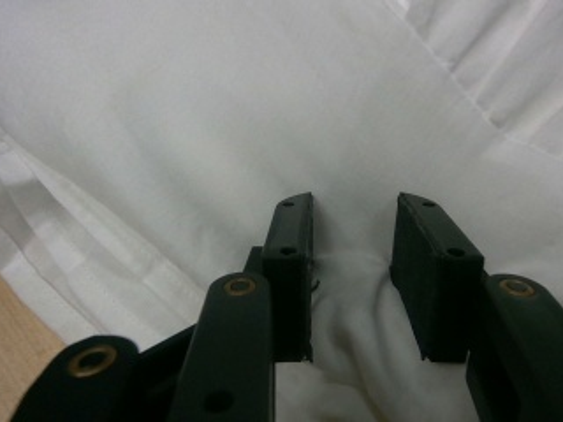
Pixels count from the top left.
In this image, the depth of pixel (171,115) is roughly 157mm.
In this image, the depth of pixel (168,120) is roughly 157mm.
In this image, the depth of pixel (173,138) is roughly 155mm.
